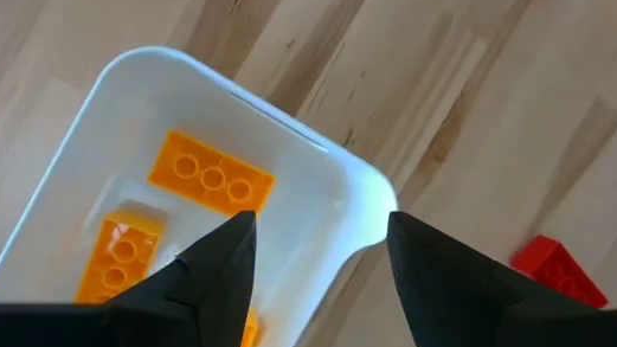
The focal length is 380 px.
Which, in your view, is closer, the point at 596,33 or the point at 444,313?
the point at 444,313

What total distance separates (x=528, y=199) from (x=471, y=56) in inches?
4.50

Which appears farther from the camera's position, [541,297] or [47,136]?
[47,136]

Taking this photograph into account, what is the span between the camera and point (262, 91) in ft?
0.772

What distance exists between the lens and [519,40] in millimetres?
265

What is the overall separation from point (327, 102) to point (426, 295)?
0.175 meters

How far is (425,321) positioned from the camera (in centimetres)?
8.7

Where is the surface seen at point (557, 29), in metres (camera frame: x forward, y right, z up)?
(0.269, 0.173, 0.101)

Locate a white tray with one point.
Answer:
(367, 186)

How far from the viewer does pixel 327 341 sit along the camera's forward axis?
273 millimetres

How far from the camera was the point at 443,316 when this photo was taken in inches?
3.15

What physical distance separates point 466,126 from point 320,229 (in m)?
0.123

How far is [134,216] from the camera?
22.7cm

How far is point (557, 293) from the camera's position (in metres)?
0.067

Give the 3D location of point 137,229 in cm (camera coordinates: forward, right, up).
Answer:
(21.4, -9.7, -3.2)

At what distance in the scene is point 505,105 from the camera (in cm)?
27.1

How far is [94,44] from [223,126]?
0.282 ft

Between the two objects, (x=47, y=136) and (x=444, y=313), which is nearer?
(x=444, y=313)
